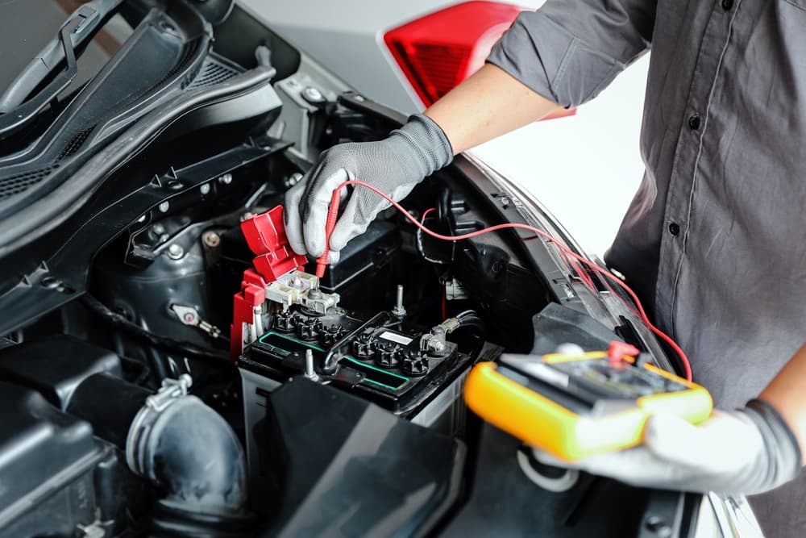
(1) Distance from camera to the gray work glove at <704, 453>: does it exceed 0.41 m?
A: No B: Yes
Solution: B
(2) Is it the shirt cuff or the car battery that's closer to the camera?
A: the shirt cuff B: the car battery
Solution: B
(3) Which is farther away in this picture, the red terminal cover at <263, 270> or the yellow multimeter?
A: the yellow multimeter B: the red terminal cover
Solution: B
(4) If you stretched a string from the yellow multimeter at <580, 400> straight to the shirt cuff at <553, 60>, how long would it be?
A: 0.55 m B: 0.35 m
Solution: A
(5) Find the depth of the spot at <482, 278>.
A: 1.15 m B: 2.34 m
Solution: A
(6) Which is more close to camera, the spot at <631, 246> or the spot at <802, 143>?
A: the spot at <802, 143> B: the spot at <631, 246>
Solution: A
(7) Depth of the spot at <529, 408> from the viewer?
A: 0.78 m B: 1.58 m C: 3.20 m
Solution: A
